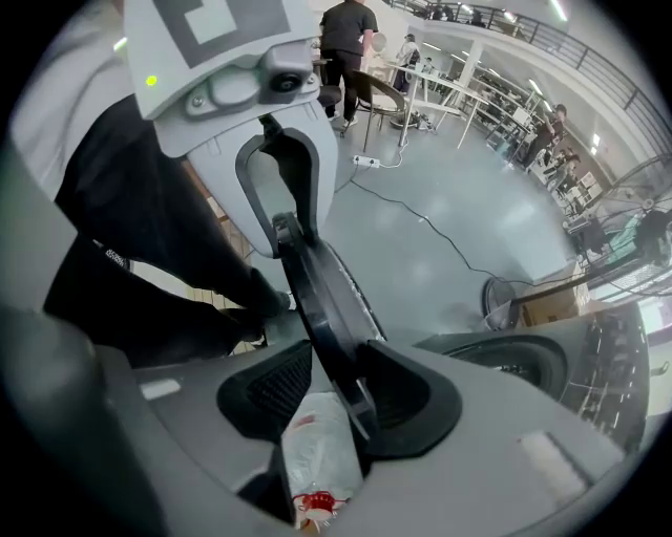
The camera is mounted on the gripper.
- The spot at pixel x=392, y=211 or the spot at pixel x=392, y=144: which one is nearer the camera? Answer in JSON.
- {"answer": "spot at pixel x=392, y=211"}
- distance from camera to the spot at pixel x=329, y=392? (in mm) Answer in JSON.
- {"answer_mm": 601}
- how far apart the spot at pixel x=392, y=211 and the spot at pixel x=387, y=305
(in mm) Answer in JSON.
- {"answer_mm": 637}
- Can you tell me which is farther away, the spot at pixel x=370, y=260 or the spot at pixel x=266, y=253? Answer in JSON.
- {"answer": "spot at pixel x=370, y=260"}
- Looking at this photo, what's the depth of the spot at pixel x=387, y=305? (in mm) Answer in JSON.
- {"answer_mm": 806}
